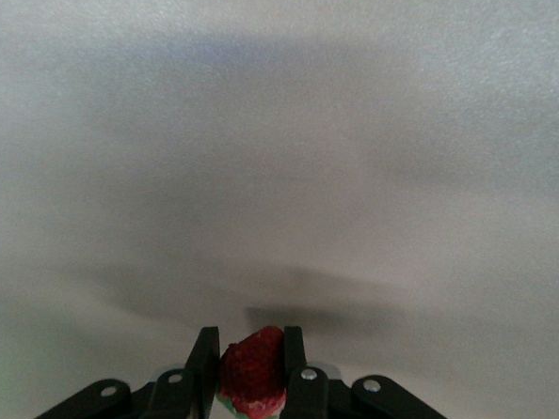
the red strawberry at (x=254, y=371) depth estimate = 133 mm
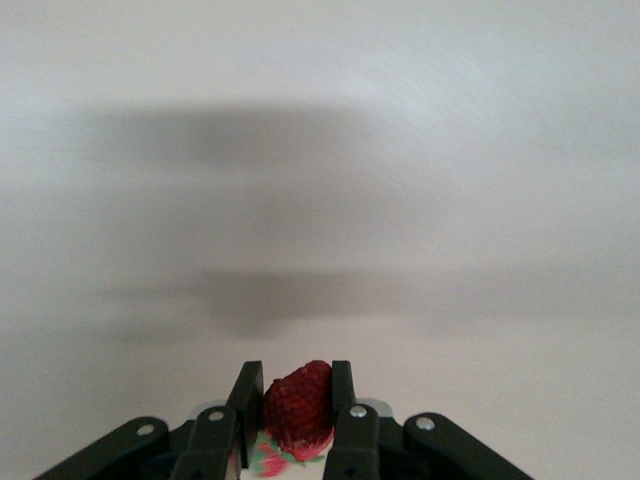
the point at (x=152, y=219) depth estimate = 228 mm
